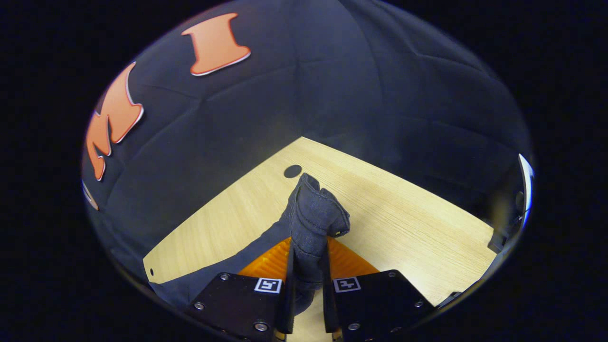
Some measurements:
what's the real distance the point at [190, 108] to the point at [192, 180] Roughly 243 millimetres in a straight line.
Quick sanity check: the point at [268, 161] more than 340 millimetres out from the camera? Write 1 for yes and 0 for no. 1
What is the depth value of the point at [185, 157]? Roughly 326 millimetres from the viewpoint.
